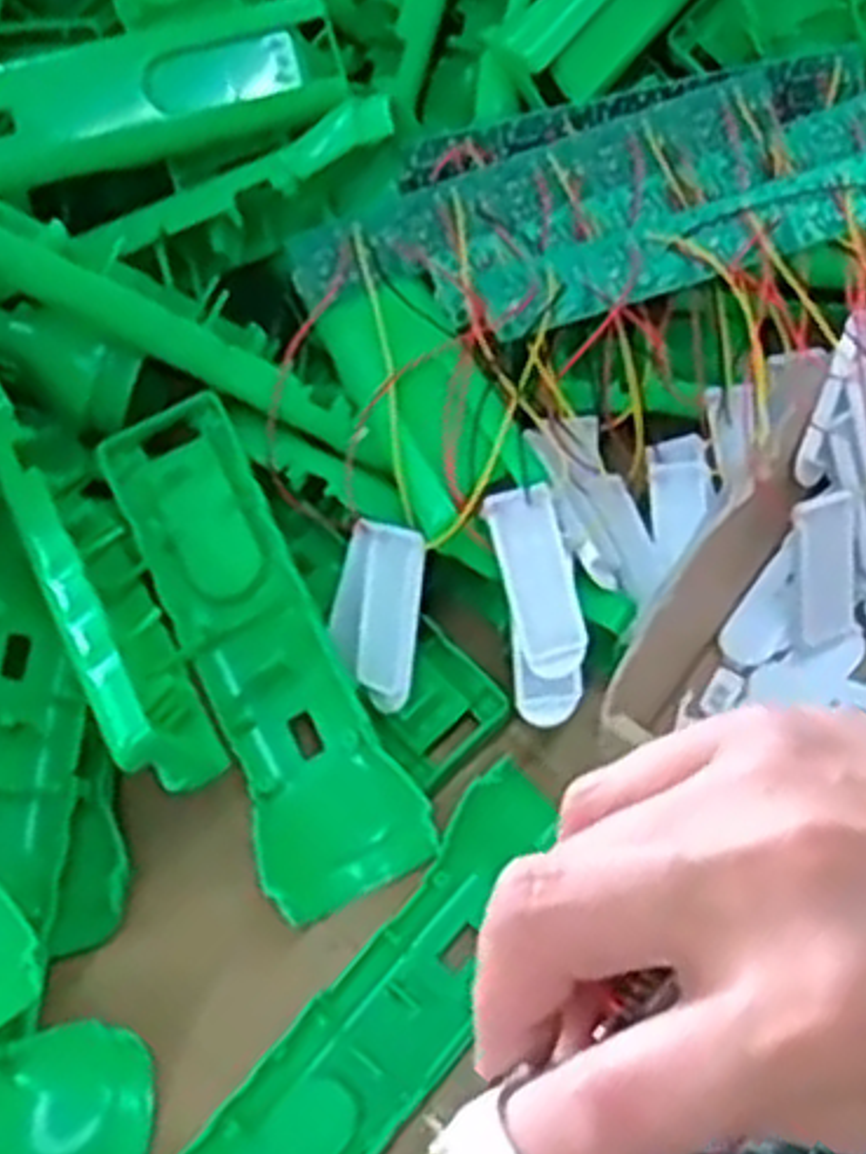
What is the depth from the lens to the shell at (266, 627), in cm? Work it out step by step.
Edge pixels: (132, 426), (366, 896)
True span parallel to the image plane ~ 16.3 cm
Apparent span = sqrt((366 - 132)**2 + (896 - 426)**2) = 525 px
Focal length ~ 1460 px
Depth = focal length * true span / apparent span = 1460 * 16.3 / 525 = 45.3 cm
